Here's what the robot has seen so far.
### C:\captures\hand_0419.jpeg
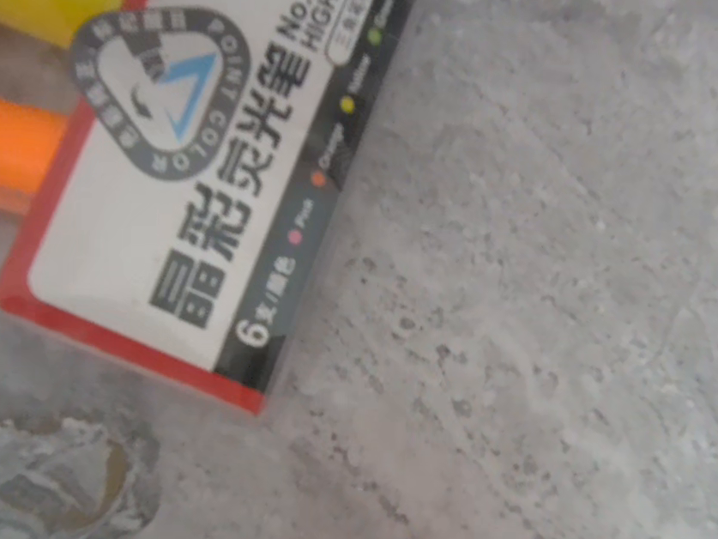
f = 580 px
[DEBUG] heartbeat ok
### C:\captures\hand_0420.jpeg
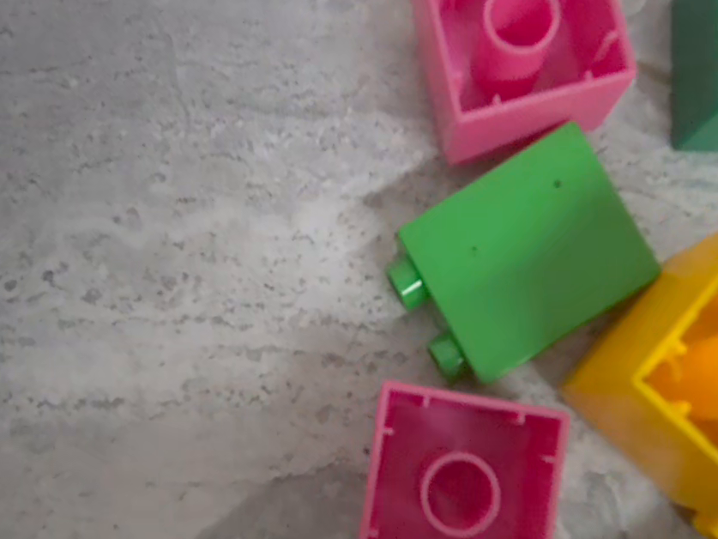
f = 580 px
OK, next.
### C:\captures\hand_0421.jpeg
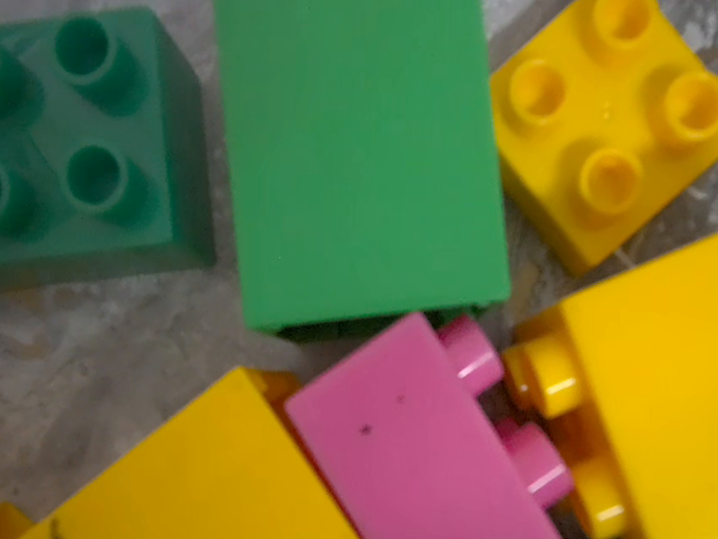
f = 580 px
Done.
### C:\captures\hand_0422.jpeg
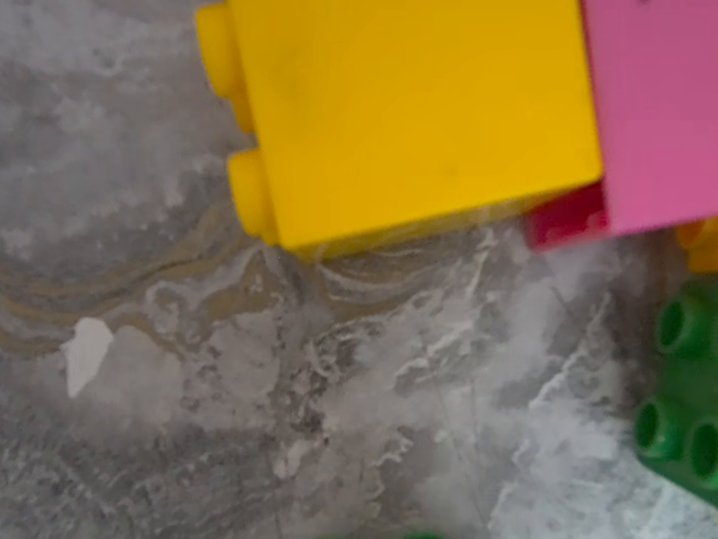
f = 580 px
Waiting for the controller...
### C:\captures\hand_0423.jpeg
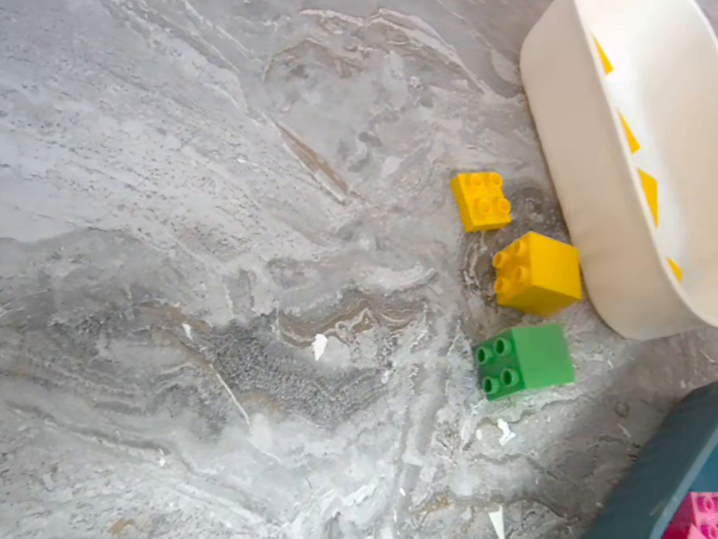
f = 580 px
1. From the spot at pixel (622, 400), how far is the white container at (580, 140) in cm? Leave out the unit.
16.0
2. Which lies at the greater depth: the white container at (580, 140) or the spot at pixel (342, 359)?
white container at (580, 140)
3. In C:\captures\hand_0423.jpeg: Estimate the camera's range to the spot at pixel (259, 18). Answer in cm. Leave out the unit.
34.1
